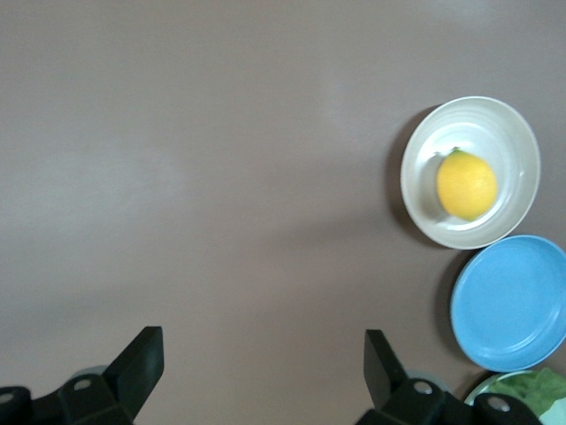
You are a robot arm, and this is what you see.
Q: Figure out whether the spot at pixel (x=100, y=192) or the plates @ (x=510, y=303) is nearer the camera. Tell me briefly.
A: Looks like the spot at pixel (x=100, y=192).
Q: Report the point-to-point distance between the spot at pixel (x=539, y=365) and the spot at pixel (x=81, y=319). Tell me briefly.
A: Somewhere around 65.8 cm.
Q: What is the direct line distance between the plates @ (x=510, y=303) and the spot at pixel (x=100, y=192)? Tell me briefly.
A: Straight line: 57.6 cm.
Q: For my depth test, please say which of the spot at pixel (x=165, y=194) and the spot at pixel (x=412, y=388) is the farther object. Tell me briefly.
A: The spot at pixel (x=165, y=194), it's more distant.
Q: Which is farther out, the spot at pixel (x=539, y=365) or the spot at pixel (x=27, y=146)? Tell me briefly.
A: I'd go with the spot at pixel (x=539, y=365).
Q: How far off is the spot at pixel (x=412, y=388) from the spot at pixel (x=140, y=361)? Tell me briefly.
A: About 9.7 cm, straight-line.
Q: Now find how far the spot at pixel (x=165, y=194) is from the spot at pixel (x=27, y=146). Tell me briefly.
A: About 16.0 cm.
Q: If I'm looking through this camera, how far away is the spot at pixel (x=140, y=361)? Tell me briefly.
A: The camera is 12.9 cm from the spot at pixel (x=140, y=361).
